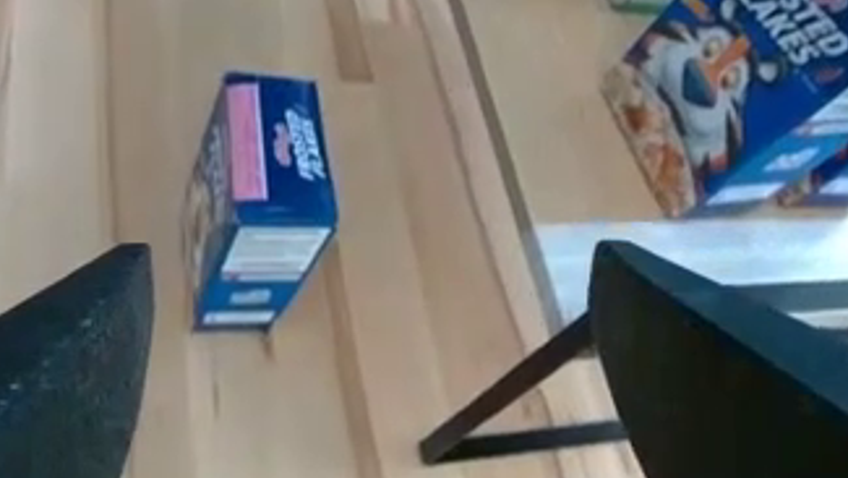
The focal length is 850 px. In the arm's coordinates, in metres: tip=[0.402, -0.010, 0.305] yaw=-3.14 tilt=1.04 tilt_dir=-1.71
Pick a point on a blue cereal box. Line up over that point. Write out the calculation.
Blue cereal box: pixel (820, 22)
Where the gripper would land: below the picture
Offset right in the picture ≈ 0.175 m
Offset up in the picture ≈ 0.150 m
Picture right, in the arm's axes = (cos(yaw), sin(yaw)) = (cos(-3.14), sin(-3.14)) = (-1.000, -0.002)
Picture up, in the arm's axes = (-sin(yaw), cos(yaw)) = (0.002, -1.000)
Move = offset right * picture right + offset up * picture up = 0.175 * (-1.000, -0.002) + 0.150 * (0.002, -1.000) = (-0.175, -0.150) m
Target = tip + move = (0.402, -0.010) + (-0.175, -0.150) = (0.227, -0.160) m
Distance to move = sqrt((-0.175)^2 + (-0.150)^2) = 0.230 m
Already lined up (within 0.02 m)? 0.230 >= 0.02, so no
